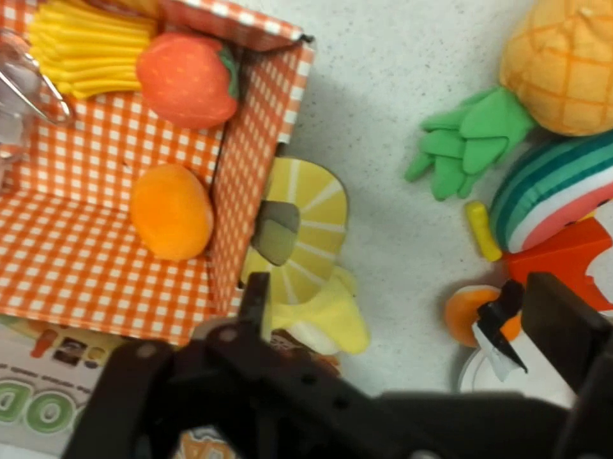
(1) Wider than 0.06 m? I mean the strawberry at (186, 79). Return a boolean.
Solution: False
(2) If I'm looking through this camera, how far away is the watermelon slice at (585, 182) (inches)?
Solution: Approximately 11 in.
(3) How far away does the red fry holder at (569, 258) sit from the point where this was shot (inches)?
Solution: Approximately 13 in.
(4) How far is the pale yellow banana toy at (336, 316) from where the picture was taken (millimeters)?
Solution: Approximately 313 mm.
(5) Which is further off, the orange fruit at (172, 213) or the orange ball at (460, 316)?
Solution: The orange ball.
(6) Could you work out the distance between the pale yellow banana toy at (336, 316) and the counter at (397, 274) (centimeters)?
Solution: Approximately 9 cm.
